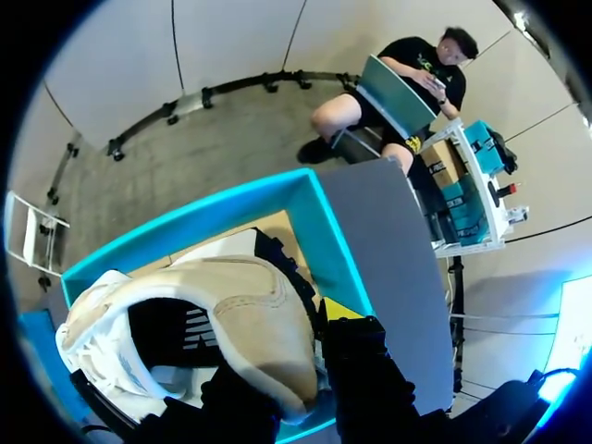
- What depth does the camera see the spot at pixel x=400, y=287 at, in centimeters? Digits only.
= 37.3
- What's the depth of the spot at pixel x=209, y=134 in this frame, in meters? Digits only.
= 1.089
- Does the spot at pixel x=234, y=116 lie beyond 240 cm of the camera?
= No
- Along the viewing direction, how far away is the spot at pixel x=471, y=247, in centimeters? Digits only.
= 92.8
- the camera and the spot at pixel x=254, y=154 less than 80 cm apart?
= No
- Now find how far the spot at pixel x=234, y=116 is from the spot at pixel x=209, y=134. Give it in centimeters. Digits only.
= 23.4
